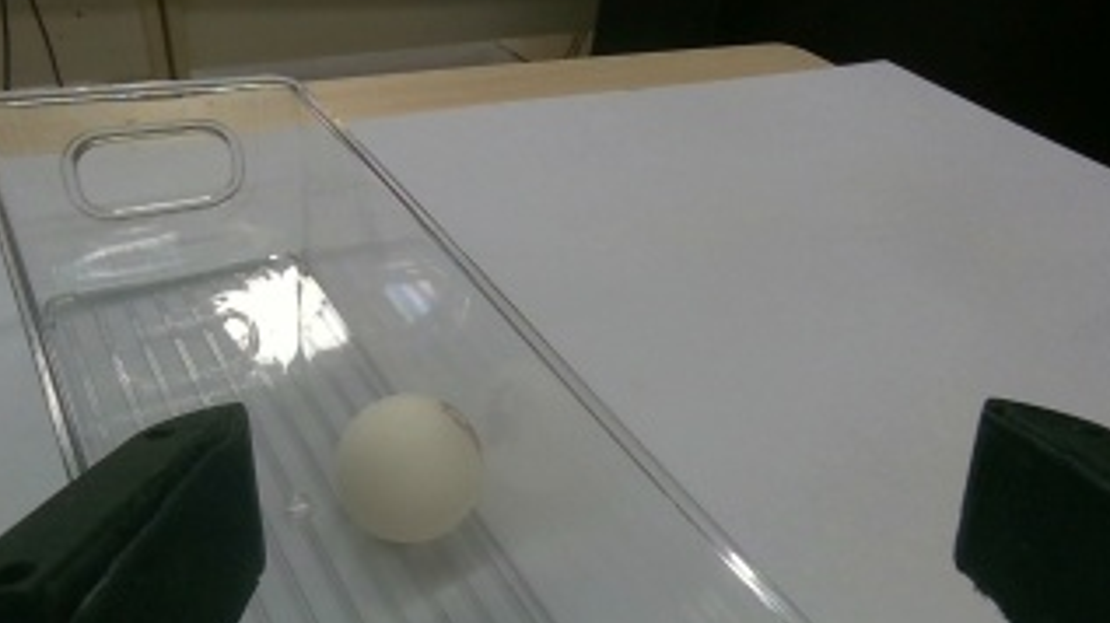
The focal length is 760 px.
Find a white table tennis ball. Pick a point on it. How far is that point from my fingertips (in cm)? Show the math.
Where the fingertips would meet: at (597, 435), depth ≈ 11.4 cm
White table tennis ball: at (411, 446), depth ≈ 19.8 cm
Ahead = object depth − fingertip depth = 19.8 − 11.4 = 8.4 cm
Right of the fingertips ≈ -4.1 cm
Down from the fingertips ≈ 0.8 cm
Distance = √(ahead² + right² + down²) = √(8.4² + (-4.1)² + 0.8²) = 9.4 cm
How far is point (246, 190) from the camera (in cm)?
28.4
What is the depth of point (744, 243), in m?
0.379
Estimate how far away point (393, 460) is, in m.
0.197
